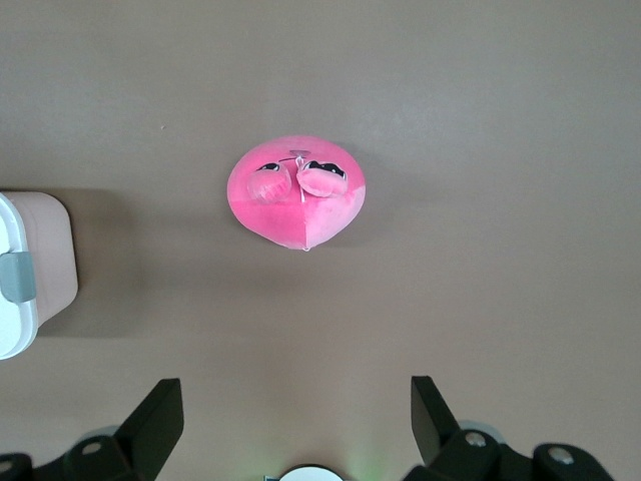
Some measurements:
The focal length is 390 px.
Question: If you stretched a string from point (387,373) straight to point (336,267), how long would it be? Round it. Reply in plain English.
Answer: Straight-line distance, point (387,373) to point (336,267): 21 centimeters.

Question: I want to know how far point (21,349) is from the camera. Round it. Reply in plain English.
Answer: In this image, the depth of point (21,349) is roughly 51 centimeters.

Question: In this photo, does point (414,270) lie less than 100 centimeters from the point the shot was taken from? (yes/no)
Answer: Yes

